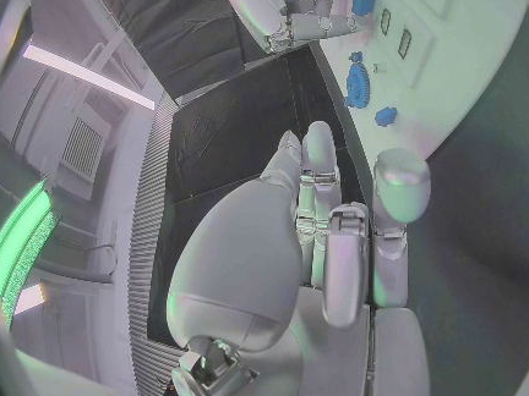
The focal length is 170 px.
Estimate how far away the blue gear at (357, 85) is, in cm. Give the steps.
Real span ≈ 5.6 cm
Edges: (357, 106), (359, 64)
Span in the image = √((359 − 357)² + (106 − 64)²) = 42 px
Distance = focal length × real span / span in the image = 170 × 5.6 / 42 = 22.7 cm
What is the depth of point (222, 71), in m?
1.19
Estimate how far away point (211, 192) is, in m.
0.96
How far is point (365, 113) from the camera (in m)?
0.24
